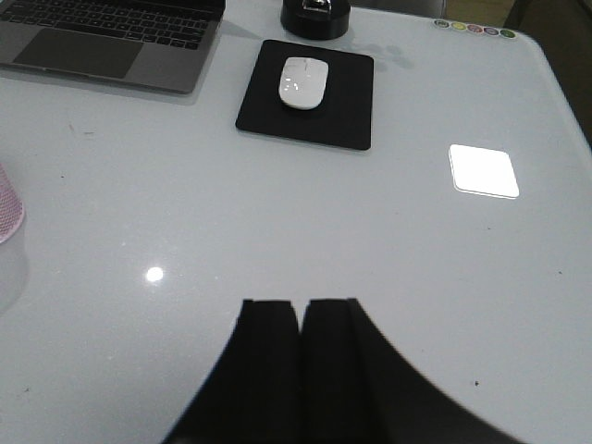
(1) Depth to the spot at (92, 163), please. (in centimetres) A rough figure will do. Return JSON.
Solution: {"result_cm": 48}
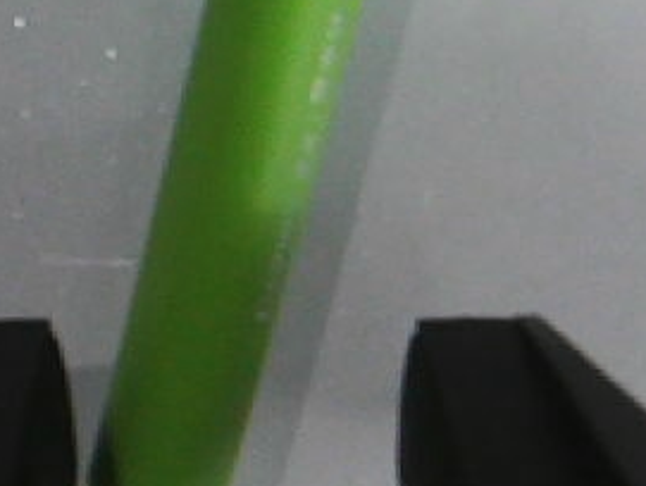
(2) Depth to the spot at (518, 144), please. (in centimetres) A rough figure will do. Return JSON.
Solution: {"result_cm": 13}
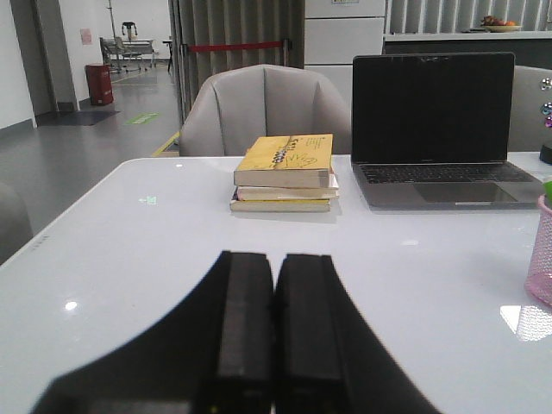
(3) Depth to the spot at (61, 332), please. (in centimetres) A rough figure will do. Return JSON.
Solution: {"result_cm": 40}
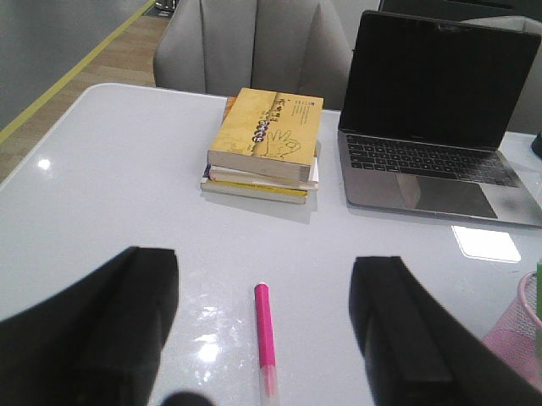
(4) Depth to the spot at (62, 87), please. (in centimetres) A rough figure will do. Return JSON.
Solution: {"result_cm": 231}
